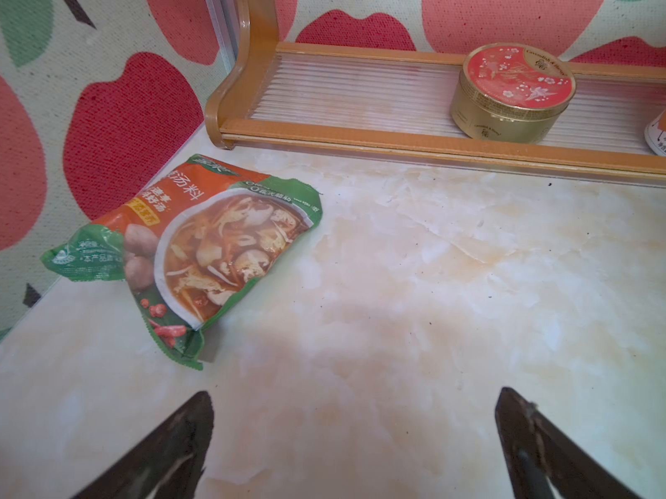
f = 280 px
The container near (517, 85): still ahead of the fingertips after they advance 40 centimeters in the direction they face?

no

whats the distance gripper tips -> the soup packet
Report lengths in cm.

~13.6 centimeters

Lining up with the container near (517, 85) — what's the left/right and up/down move for the gripper? Report lengths in cm.

14.6 centimeters right, 9.4 centimeters up

